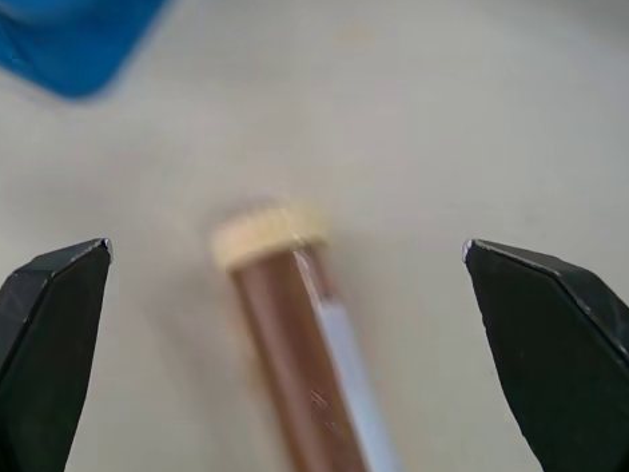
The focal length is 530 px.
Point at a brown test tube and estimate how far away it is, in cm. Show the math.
Location: (269, 249)
Endpoints: (270, 388), (361, 360)
Apparent span = sqrt((361 - 270)^2 + (388 - 360)^2) = 95 px
True span: about 2.7 cm
Distance from the camera = focal length * true span / apparent span = 530 * 2.7 / 95 = 15.1 cm
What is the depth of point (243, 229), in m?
0.168
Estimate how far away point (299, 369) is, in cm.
14.9
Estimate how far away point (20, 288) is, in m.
0.074
